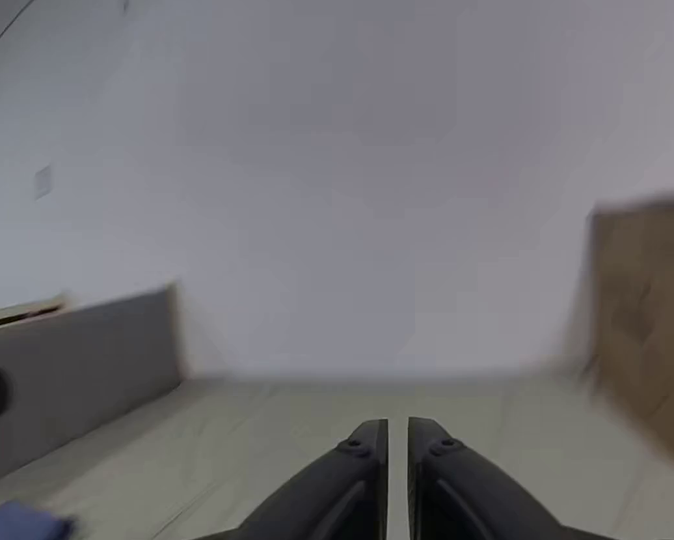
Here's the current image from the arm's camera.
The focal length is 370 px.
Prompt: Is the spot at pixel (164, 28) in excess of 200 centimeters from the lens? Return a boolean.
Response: False

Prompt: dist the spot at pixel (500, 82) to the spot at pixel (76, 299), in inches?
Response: Around 86.4 inches.

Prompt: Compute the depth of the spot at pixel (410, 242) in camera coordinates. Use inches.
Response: Around 45.1 inches.

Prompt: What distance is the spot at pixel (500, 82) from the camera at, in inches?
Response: Around 38.9 inches.

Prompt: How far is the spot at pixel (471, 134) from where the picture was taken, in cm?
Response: Around 104.4 centimeters.

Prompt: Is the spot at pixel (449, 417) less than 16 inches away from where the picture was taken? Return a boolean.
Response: False

